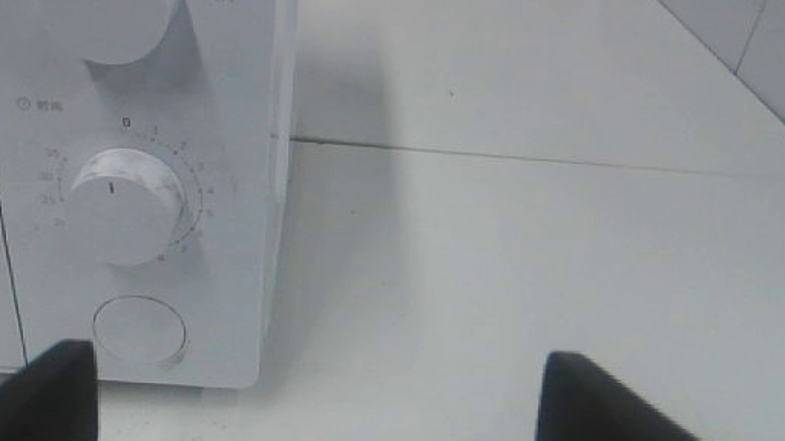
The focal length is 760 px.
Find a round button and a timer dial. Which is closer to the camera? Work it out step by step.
Round button: at (140, 333), depth ≈ 29.9 cm
Timer dial: at (120, 201), depth ≈ 24.8 cm
Depths: 24.8 < 29.9
Answer: timer dial
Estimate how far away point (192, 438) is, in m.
0.313
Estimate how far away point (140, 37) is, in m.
0.218
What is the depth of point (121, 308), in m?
0.292
